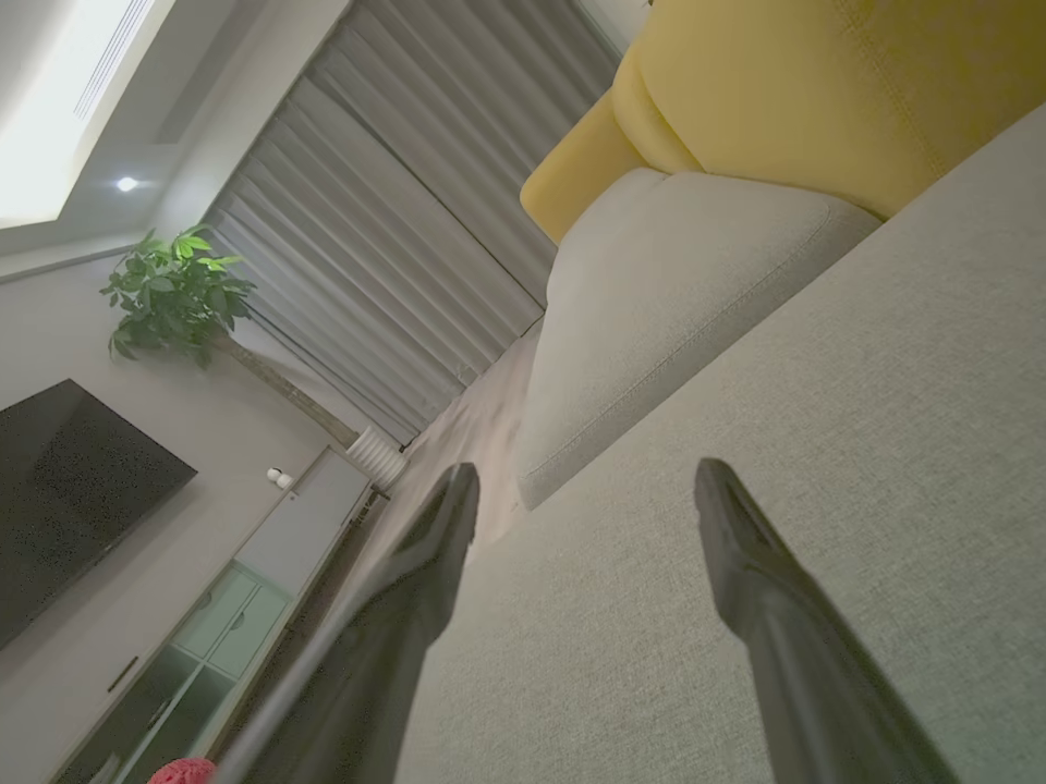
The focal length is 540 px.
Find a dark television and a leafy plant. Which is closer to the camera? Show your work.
Dark television: pixel (2, 523), depth: about 195.8 cm
Leafy plant: pixel (177, 294), depth: about 303.9 cm
Compare the depths: 195.8 < 303.9
Closer: dark television
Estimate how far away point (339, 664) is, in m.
0.067
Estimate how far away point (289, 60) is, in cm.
315.8
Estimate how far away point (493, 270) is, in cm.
378.4
